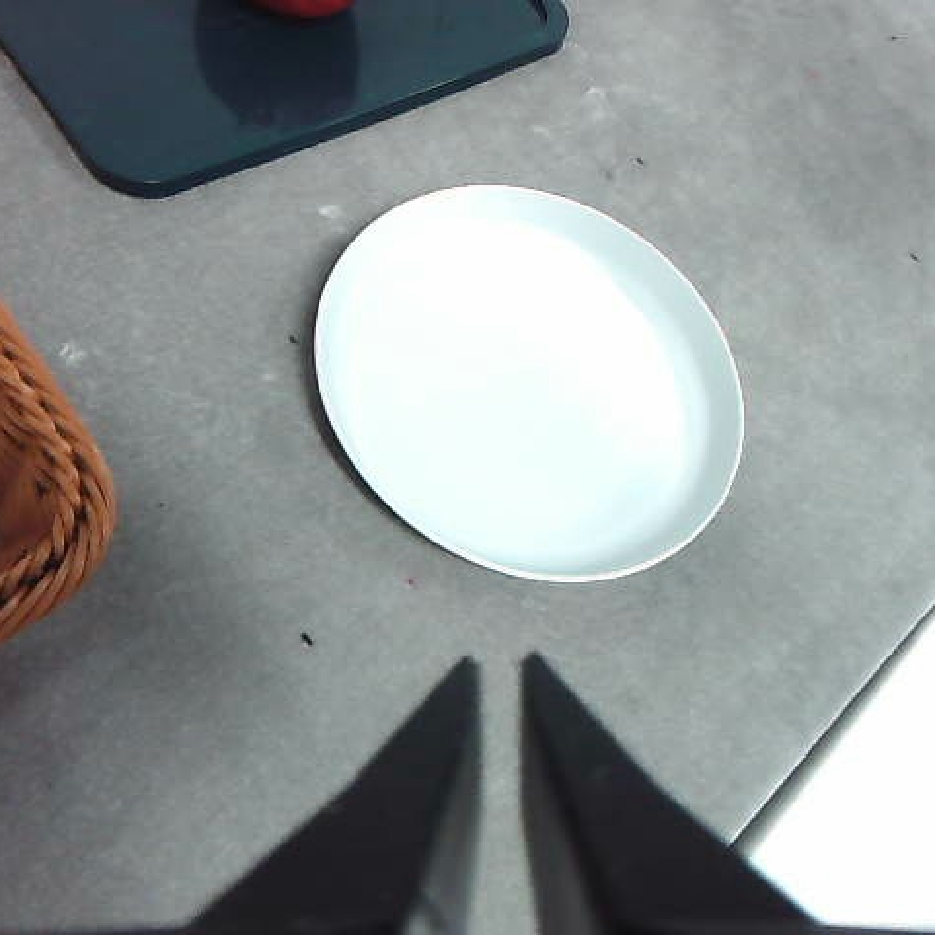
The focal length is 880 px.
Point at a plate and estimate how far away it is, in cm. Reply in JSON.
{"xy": [374, 417], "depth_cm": 34.9}
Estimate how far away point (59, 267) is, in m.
0.341
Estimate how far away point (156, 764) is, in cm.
28.1
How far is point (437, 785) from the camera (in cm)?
8.7
